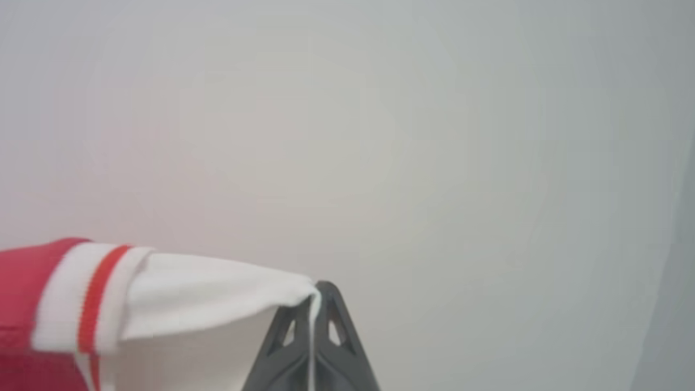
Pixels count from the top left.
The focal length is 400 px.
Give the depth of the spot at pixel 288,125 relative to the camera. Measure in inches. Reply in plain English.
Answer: From where the picture was taken, the spot at pixel 288,125 is about 11.3 inches away.
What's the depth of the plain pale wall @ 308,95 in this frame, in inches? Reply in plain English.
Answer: From the lens, the plain pale wall @ 308,95 is about 11.3 inches away.
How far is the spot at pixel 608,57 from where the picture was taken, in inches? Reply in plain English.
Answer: The photo places the spot at pixel 608,57 at a depth of 12.6 inches.
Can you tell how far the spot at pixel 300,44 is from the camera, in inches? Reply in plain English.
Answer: The estimated depth of the spot at pixel 300,44 from the camera is 11.1 inches.
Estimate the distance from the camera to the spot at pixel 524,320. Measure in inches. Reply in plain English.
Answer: The estimated depth of the spot at pixel 524,320 from the camera is 12.7 inches.
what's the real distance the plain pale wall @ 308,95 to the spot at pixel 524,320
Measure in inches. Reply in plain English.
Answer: The segment joining the plain pale wall @ 308,95 and the spot at pixel 524,320 has a length of 9.4 inches.
